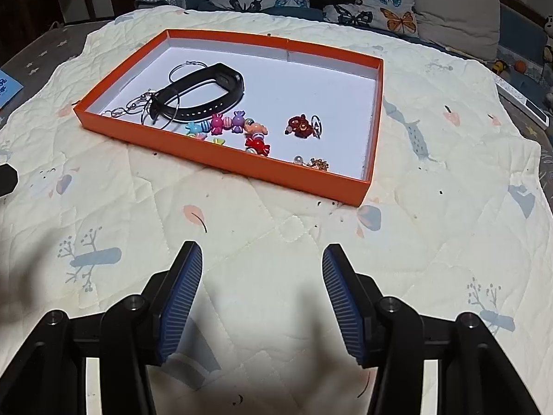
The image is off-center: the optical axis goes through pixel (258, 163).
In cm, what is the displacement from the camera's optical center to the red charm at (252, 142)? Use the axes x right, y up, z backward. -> -0.6, 2.5, -23.6
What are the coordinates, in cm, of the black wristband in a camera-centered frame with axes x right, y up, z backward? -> -3.5, 9.8, -28.2
